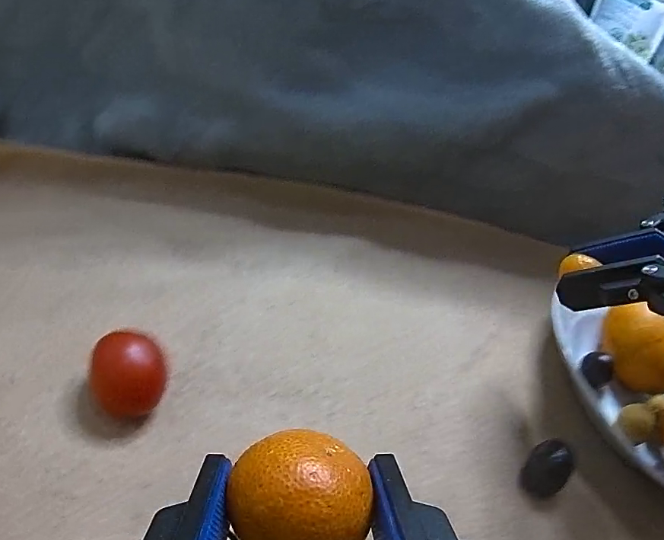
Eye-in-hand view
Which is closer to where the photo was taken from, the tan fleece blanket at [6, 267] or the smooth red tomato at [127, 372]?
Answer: The smooth red tomato.
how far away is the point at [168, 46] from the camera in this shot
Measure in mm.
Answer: About 231 mm.
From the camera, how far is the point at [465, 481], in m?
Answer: About 0.178 m.
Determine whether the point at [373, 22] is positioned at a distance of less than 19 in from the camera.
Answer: Yes.
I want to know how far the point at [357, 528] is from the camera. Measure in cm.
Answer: About 9.2 cm.
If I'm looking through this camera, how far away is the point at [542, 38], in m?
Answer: About 0.246 m.
